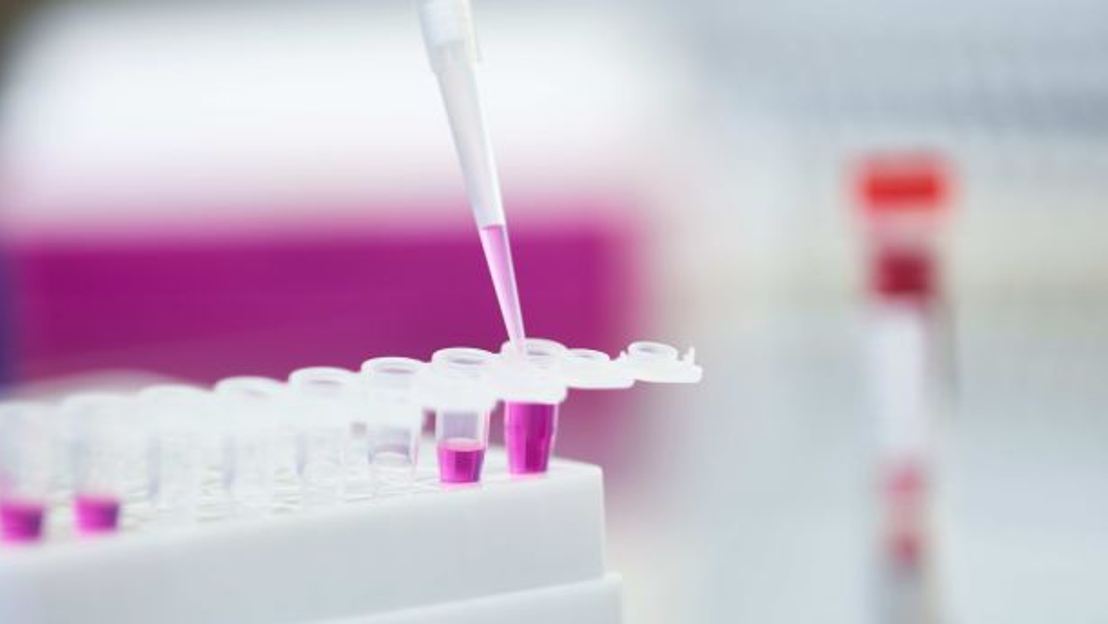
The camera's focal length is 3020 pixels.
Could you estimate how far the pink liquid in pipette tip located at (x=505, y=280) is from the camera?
14.8 inches

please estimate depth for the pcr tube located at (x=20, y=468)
12.9 inches

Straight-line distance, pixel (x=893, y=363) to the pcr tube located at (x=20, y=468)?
7.3 inches

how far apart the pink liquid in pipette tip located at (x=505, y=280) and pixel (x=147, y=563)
2.7 inches

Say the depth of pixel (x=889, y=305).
18.6 inches

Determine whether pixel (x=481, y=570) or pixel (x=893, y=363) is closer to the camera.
Pixel (x=481, y=570)

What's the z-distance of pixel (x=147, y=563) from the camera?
13.0 inches

